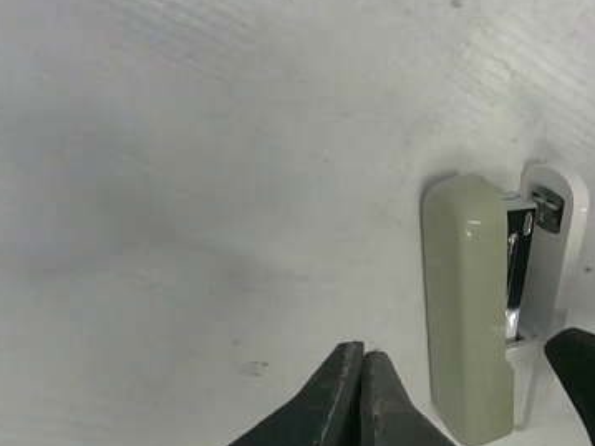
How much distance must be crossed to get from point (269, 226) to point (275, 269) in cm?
1.5

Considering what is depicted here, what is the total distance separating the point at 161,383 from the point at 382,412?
0.412 ft

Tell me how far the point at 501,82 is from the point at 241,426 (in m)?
0.145

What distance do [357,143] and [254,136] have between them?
3.2 cm

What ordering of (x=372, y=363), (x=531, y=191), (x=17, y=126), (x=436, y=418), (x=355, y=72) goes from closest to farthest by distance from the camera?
(x=372, y=363), (x=17, y=126), (x=355, y=72), (x=531, y=191), (x=436, y=418)

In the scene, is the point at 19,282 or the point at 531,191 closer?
the point at 19,282

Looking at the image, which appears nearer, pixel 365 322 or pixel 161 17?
pixel 161 17

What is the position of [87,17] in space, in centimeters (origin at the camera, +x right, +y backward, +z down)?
(-4.9, -16.6, -4.8)

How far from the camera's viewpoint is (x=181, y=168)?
18.6cm

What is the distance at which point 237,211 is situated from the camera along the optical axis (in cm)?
19.6

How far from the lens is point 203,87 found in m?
0.180

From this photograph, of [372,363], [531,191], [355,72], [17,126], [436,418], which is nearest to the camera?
[372,363]

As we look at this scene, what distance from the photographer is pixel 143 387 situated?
206 mm

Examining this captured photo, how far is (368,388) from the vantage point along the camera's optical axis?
0.363ft

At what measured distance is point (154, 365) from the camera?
20.4 cm

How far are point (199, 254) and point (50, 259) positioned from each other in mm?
39

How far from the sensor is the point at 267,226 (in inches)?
7.90

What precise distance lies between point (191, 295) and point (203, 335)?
0.015 metres

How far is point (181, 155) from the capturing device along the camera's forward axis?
0.185 meters

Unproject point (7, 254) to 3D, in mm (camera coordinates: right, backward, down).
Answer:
(-74, -179, 9)

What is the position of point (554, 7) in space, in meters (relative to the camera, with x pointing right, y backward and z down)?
(0.082, -0.207, -0.069)

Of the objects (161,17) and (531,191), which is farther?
(531,191)

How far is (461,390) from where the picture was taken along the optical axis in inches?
8.67
